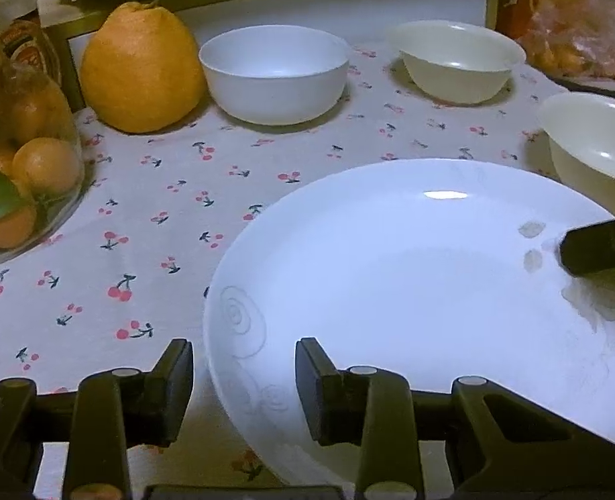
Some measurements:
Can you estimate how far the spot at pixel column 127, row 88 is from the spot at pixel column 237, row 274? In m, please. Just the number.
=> 0.204
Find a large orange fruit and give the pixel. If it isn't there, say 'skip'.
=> column 141, row 76
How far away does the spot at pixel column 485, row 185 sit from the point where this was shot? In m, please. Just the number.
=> 0.215
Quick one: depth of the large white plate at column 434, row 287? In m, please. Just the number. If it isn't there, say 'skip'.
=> 0.205
